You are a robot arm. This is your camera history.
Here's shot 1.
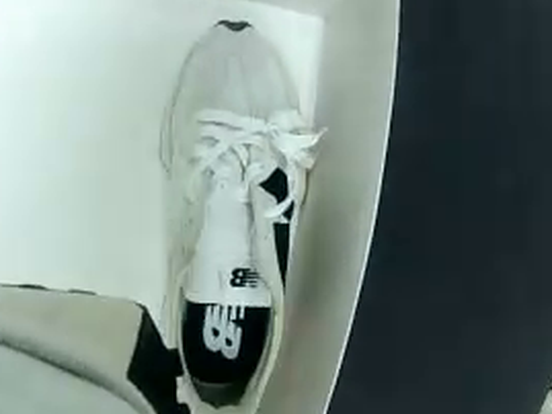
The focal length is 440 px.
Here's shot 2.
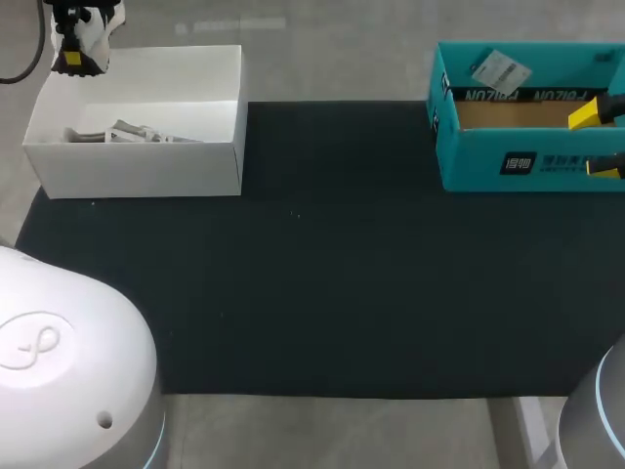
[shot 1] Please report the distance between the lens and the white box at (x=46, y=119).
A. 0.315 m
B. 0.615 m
A
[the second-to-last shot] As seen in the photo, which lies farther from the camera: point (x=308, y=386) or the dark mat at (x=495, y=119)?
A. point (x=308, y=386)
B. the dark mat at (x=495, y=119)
B
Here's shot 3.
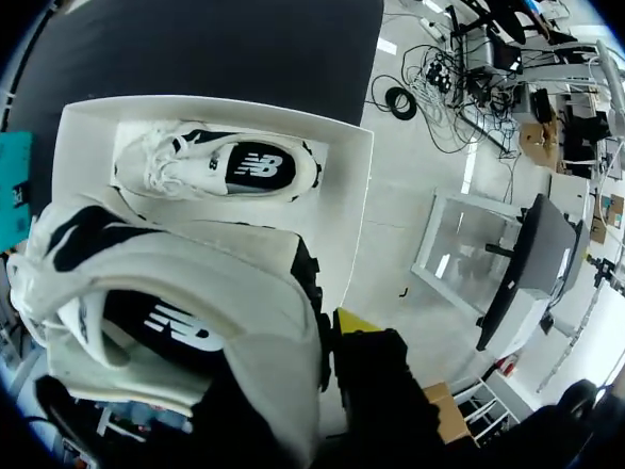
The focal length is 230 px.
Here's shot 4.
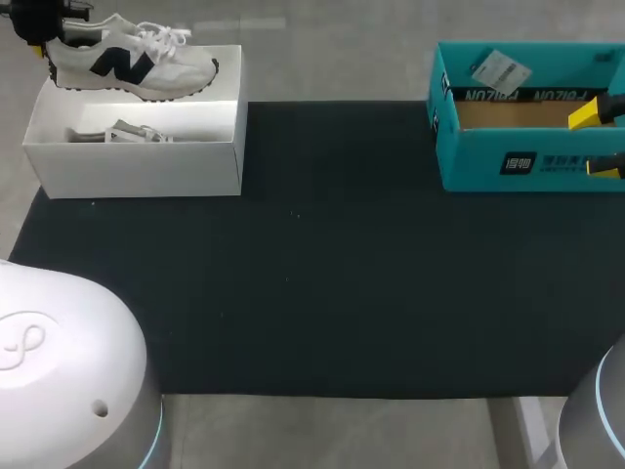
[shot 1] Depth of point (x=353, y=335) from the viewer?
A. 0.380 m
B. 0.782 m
A
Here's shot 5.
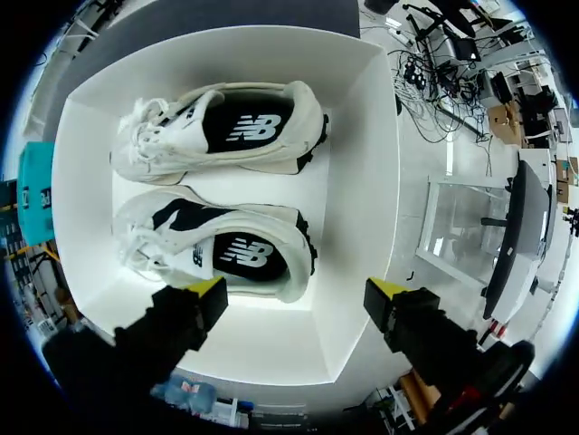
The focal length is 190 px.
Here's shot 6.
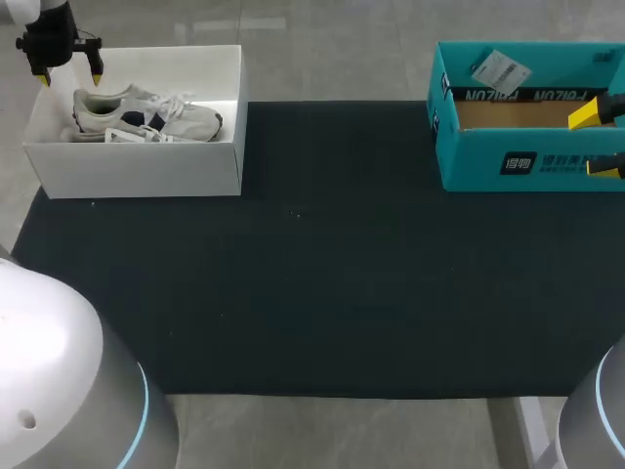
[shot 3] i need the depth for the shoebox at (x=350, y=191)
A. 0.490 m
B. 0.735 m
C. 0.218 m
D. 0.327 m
C
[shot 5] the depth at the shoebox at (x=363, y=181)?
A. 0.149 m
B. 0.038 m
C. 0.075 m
A
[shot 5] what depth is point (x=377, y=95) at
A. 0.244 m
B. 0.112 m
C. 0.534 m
B
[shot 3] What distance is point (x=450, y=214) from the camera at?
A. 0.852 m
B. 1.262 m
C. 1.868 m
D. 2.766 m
B
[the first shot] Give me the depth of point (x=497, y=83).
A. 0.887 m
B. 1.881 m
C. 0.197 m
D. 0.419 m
D
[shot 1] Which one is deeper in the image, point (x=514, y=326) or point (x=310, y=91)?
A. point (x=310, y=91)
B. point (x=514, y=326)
B
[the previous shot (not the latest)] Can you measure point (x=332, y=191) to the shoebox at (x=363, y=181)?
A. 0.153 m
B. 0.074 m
B
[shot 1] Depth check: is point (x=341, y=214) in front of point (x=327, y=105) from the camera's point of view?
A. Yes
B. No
A
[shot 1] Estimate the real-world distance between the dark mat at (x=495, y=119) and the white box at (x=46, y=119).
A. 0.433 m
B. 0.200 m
A
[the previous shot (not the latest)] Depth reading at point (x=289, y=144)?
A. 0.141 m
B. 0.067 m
A
